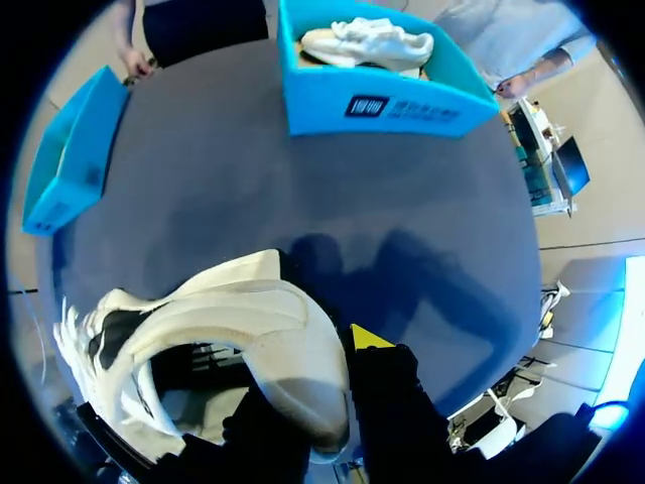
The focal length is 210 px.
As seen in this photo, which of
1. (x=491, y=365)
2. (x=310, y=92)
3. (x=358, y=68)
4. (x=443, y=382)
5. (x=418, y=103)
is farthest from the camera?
(x=491, y=365)

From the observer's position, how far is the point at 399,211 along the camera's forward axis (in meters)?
0.33

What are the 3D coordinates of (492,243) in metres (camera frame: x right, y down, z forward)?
(0.343, -0.010, 0.376)

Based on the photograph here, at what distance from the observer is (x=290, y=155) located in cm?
29.5

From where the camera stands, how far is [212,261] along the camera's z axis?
0.859 ft

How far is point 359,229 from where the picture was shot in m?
0.31

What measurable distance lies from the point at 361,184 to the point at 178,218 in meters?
0.29

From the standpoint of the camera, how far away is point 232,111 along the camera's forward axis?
277 millimetres

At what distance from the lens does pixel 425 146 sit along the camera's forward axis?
351 millimetres

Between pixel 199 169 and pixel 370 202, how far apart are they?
275 millimetres

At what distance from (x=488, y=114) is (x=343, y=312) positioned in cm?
44.0

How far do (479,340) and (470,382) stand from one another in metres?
0.11

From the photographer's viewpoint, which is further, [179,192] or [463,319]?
[463,319]

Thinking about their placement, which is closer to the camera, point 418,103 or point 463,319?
point 418,103

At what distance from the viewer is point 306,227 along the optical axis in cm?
29.4

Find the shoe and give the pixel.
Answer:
(223, 323)

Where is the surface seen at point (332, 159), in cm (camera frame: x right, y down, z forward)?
(-0.7, -13.7, 30.8)

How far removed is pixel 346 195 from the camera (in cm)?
30.9
